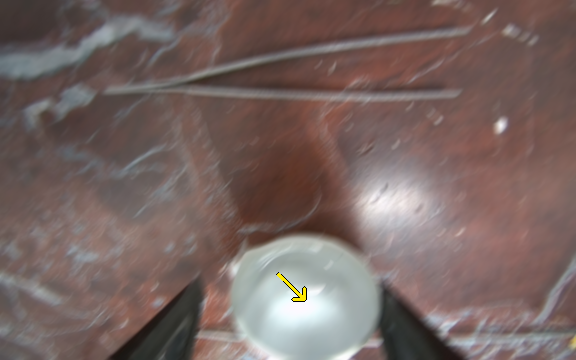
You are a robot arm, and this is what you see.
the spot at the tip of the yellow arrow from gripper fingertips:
0.009 metres
